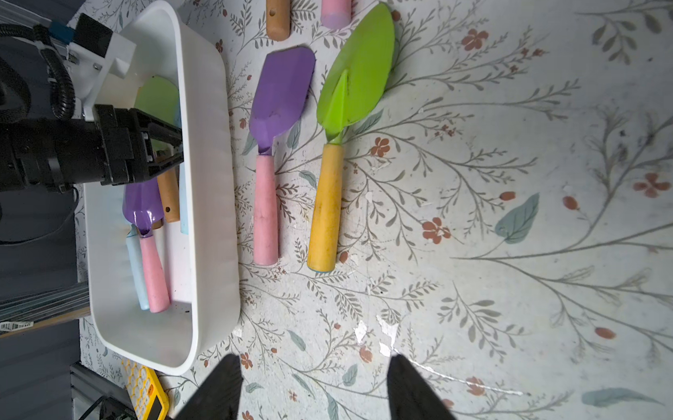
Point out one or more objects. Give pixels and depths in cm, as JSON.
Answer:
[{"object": "white storage box", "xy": [211, 189], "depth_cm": 26.1}]

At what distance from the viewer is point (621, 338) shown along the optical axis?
0.16m

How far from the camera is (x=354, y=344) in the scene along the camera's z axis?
0.24m

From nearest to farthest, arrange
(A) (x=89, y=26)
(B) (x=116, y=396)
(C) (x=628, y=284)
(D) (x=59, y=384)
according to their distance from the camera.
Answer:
(C) (x=628, y=284), (A) (x=89, y=26), (B) (x=116, y=396), (D) (x=59, y=384)

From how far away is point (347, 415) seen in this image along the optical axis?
0.796 feet

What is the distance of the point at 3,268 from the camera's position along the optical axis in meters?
0.49

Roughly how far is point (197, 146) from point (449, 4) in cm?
23.3

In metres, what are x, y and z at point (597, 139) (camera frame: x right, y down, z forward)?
(0.149, -0.038, 0.168)

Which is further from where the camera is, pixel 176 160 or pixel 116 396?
pixel 116 396

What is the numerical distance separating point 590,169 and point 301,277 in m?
0.22

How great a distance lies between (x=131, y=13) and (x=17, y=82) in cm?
31.8

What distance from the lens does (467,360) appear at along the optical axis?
0.652ft

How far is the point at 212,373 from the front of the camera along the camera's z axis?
0.257 feet

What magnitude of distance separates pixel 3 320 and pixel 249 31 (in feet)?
1.87

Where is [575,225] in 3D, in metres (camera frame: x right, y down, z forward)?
(0.141, 0.009, 0.172)

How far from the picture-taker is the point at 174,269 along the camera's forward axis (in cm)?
36.3

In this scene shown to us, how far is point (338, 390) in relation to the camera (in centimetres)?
24.7

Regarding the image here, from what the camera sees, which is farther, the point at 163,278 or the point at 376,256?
the point at 163,278
